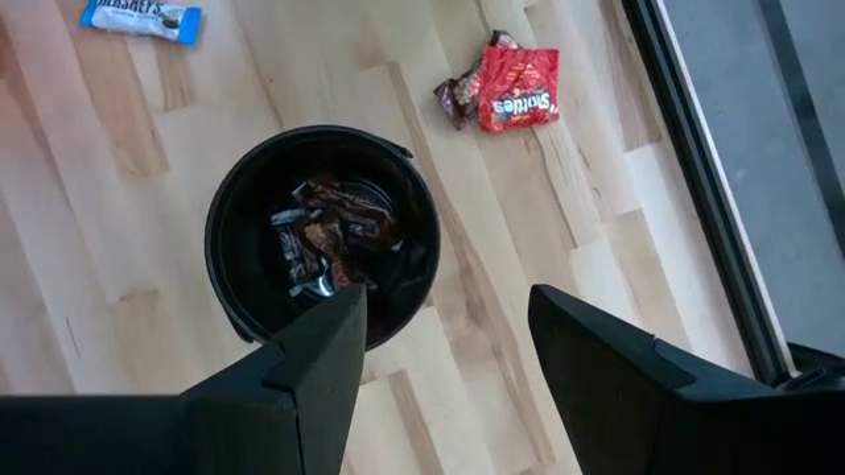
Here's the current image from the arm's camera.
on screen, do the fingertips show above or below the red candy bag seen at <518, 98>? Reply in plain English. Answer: The fingertips appear below the red candy bag seen at <518, 98> in the photo.
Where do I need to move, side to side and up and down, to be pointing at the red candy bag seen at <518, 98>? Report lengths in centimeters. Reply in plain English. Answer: 7.7 cm to the right and 3.5 cm up, then it's aligned.
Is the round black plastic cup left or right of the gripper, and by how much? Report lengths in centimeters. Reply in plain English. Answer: Roughly 9.0 cm to the left for the round black plastic cup.
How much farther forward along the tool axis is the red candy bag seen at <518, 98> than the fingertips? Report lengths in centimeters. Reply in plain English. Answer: Something like 31.0 cm.
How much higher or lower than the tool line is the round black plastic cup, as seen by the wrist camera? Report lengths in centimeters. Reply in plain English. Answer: Looks like 0.4 cm up.
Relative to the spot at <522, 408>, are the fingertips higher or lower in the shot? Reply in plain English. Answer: The fingertips are higher in the shot.
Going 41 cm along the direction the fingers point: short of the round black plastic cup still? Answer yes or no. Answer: No
